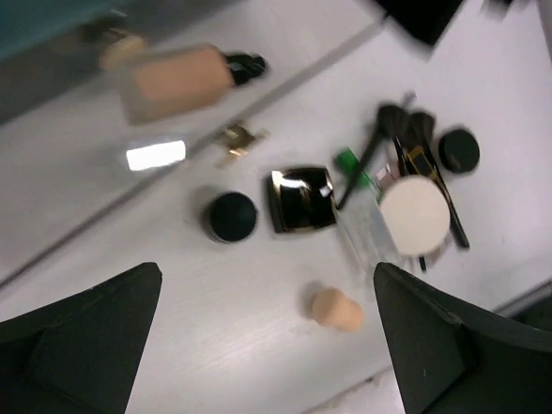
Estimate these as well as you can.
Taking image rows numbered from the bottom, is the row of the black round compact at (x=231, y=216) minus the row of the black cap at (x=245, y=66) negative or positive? Negative.
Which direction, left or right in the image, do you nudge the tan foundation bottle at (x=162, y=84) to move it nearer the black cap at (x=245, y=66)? Right.
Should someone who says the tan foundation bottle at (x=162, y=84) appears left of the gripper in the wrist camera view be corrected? No.
